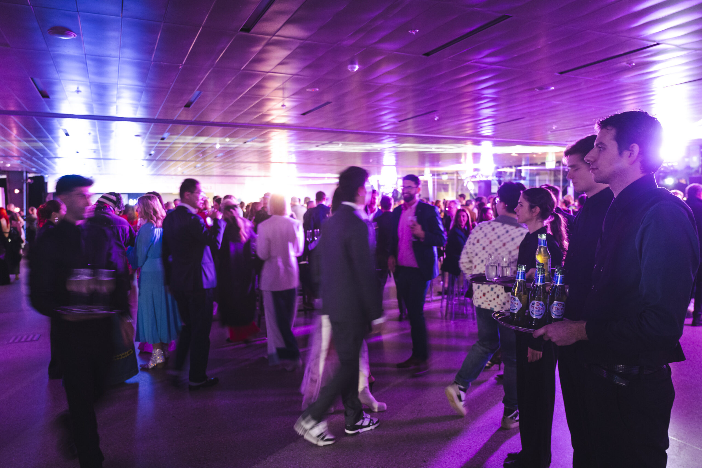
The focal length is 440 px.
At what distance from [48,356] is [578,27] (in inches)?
257

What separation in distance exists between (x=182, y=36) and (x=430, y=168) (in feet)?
58.0

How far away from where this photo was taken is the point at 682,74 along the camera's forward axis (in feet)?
21.0

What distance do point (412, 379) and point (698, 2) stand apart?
4335 mm

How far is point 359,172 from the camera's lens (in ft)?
9.28

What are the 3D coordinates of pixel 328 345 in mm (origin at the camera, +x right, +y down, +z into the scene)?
(-155, 754, 2955)

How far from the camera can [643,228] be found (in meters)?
1.33

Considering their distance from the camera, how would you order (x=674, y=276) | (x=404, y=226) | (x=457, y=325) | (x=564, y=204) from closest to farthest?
(x=674, y=276)
(x=404, y=226)
(x=457, y=325)
(x=564, y=204)

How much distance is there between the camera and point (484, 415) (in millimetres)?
3115

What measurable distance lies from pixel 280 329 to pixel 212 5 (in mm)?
3047

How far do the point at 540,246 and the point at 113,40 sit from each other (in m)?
4.91

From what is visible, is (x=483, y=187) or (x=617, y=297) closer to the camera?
(x=617, y=297)

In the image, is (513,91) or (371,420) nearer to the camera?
(371,420)

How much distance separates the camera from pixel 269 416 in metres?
3.14

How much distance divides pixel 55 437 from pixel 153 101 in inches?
243

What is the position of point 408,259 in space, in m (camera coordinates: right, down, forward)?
(0.53, 0.24, 4.01)

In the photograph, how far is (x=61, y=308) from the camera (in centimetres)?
211

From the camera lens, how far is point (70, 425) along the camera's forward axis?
2.40 meters

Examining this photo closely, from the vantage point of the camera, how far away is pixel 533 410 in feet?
7.50

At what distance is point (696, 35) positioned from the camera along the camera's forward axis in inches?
191

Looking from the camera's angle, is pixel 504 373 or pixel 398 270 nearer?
pixel 504 373

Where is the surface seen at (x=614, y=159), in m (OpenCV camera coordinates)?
(0.88, -0.25, 1.45)

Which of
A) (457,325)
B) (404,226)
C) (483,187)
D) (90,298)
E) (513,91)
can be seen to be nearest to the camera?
(90,298)
